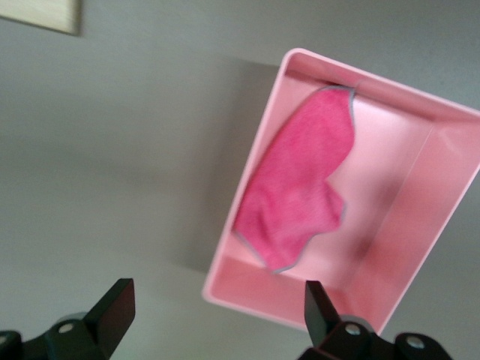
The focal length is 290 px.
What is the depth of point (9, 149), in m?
0.439
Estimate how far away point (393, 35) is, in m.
0.371
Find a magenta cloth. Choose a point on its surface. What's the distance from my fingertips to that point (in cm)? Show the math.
Where the fingertips would meet: pixel (222, 286), depth ≈ 16.4 cm
Magenta cloth: pixel (300, 188), depth ≈ 43.0 cm
Forward = object depth - fingertip depth = 43.0 - 16.4 = 26.6 cm
Right of the fingertips ≈ 9.7 cm
Down from the fingertips ≈ -4.9 cm
Straight-line distance = sqrt(forward^2 + right^2 + down^2) = sqrt(26.6^2 + 9.7^2 + (-4.9)^2) = 28.7 cm
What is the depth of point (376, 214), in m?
0.441
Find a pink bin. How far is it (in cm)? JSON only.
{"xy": [419, 225], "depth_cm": 36.6}
